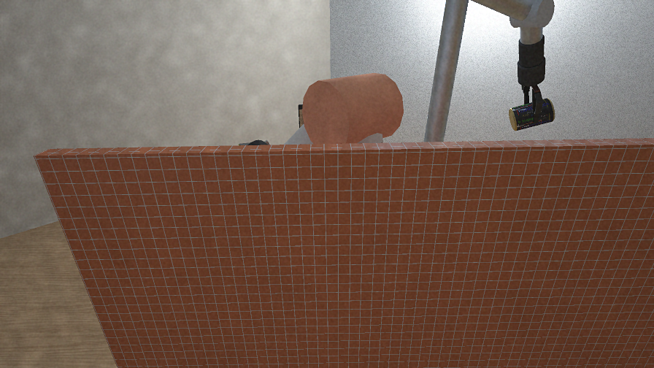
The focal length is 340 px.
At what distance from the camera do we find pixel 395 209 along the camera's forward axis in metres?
0.353

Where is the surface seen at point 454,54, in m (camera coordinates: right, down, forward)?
(0.298, -0.303, 0.803)

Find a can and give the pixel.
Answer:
(525,115)

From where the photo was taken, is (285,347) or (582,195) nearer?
(582,195)

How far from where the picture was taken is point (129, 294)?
39.8 centimetres

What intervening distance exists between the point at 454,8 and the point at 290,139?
500mm

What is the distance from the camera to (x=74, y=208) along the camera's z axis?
35.0cm

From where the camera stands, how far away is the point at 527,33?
0.857m

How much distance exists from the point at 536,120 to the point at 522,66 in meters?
0.188

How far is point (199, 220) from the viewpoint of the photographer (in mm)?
357

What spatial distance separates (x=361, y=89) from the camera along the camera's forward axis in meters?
0.480

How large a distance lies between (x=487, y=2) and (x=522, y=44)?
0.588 feet

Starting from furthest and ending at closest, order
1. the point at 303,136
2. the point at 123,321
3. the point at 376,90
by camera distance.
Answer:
the point at 303,136 > the point at 376,90 > the point at 123,321

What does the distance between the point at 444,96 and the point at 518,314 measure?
0.568m

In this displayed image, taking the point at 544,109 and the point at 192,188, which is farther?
the point at 544,109

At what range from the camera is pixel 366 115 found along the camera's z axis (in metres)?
0.478

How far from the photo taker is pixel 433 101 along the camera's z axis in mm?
855

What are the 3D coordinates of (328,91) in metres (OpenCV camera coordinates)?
(0.003, -0.127, 0.472)
